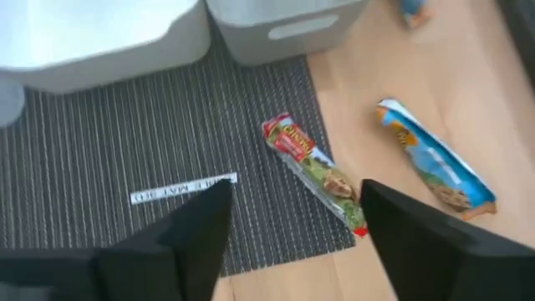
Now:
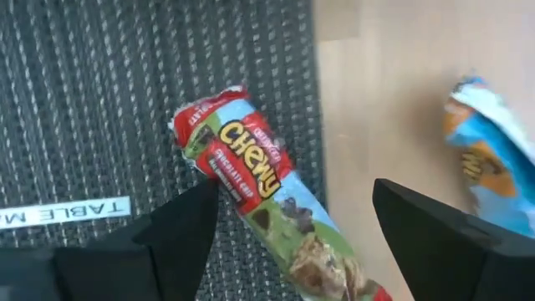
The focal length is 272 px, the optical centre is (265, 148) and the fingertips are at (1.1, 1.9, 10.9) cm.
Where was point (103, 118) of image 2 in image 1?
[223, 136]
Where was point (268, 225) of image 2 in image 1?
[310, 164]
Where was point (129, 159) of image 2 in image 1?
[236, 154]
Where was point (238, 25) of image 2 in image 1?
[281, 90]
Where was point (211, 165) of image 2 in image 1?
[281, 142]
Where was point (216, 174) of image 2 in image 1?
[284, 146]
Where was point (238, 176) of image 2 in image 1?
[294, 145]
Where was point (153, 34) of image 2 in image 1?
[244, 98]
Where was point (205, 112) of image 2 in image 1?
[273, 123]
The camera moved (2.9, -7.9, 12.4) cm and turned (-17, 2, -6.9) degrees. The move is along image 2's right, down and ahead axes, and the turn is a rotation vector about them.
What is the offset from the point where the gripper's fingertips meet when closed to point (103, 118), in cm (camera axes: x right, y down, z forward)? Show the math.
Match in image 1: (223, 136)
Lens distortion: small
Corrected for the turn = (223, 136) rotated by (17, -2, 6.9) degrees = (217, 45)
Shift in x = 217 - 103 = 114 px
Pixels from centre = 217 - 265 = -48 px
Depth = (focal length · move right - pixels from centre · move ahead) / shift = (272 · 2.9 - (-48) · 12.4) / 114 = (788.8 - (-595.2)) / 114 = 1384 / 114 = 12.1 cm
Right of the camera = (x - centre x) · depth / focal length = (103 - 265) · 12.1 / 272 = -7.2 cm
Down from the camera = (y - centre y) · depth / focal length = (118 - 148) · 12.1 / 272 = -1.3 cm
From the fingertips = (right, down, depth) - fingertips = (-7.2, -1.3, 12.1) - (1.1, 1.9, 10.9) = (-8.3, -3.2, 1.2) cm
If I closed now, would that point be between the fingertips? no
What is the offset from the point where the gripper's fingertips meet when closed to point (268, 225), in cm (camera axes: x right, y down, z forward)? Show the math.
Match in image 1: (310, 164)
Lens distortion: small
Corrected for the turn = (310, 164) rotated by (17, -2, 6.9) degrees = (304, 87)
Shift in y = 87 - 225 = -138 px
Pixels from centre = 87 - 148 = -61 px
Depth = (focal length · move down - pixels from centre · move ahead) / shift = (272 · (-7.9) - (-61) · 12.4) / (-138) = (-2148.8 - (-756.4)) / (-138) = -1392.4 / (-138) = 10.1 cm
Right of the camera = (x - centre x) · depth / focal length = (268 - 265) · 10.1 / 272 = 0.1 cm
Down from the camera = (y - centre y) · depth / focal length = (225 - 148) · 10.1 / 272 = 2.9 cm
From the fingertips = (right, down, depth) - fingertips = (0.1, 2.9, 10.1) - (1.1, 1.9, 10.9) = (-1.0, 1.0, -0.8) cm
If I closed now, would that point be between the fingertips? yes
